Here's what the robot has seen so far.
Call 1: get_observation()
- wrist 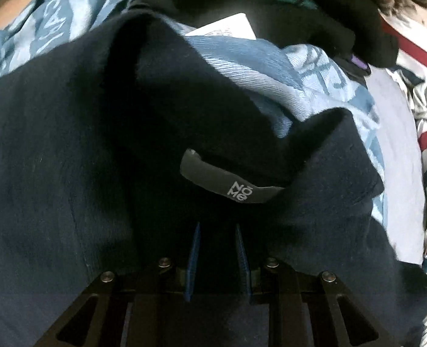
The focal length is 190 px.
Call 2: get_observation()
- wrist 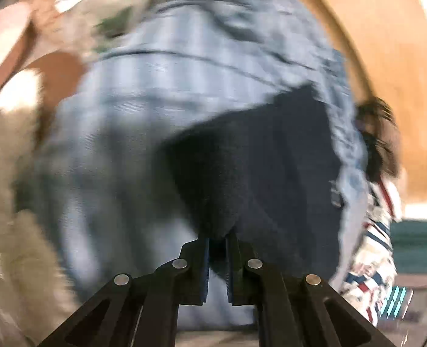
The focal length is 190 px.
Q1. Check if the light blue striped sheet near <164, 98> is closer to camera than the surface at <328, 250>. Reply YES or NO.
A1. YES

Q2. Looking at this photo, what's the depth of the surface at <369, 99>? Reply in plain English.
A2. The surface at <369, 99> sits 500 mm from the camera.

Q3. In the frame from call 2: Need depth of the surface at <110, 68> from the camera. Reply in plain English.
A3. The photo places the surface at <110, 68> at a depth of 164 mm.

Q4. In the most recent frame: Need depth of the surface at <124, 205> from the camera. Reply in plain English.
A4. Measured from the camera, the surface at <124, 205> is 178 mm away.

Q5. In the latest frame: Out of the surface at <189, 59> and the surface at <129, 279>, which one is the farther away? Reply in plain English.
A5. Of the pair the surface at <189, 59> and the surface at <129, 279>, the one farther out is the surface at <189, 59>.

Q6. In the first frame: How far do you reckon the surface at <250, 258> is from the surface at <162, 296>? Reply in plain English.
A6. The actual distance between the surface at <250, 258> and the surface at <162, 296> is close to 47 mm.

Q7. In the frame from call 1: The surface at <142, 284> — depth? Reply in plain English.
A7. Relative to the camera, the surface at <142, 284> sits at a depth of 65 mm.

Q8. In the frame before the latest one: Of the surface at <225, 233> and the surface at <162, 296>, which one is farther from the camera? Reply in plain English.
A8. Of the pair the surface at <162, 296> and the surface at <225, 233>, the one farther out is the surface at <225, 233>.

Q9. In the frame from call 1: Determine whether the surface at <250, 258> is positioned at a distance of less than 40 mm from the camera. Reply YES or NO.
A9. NO

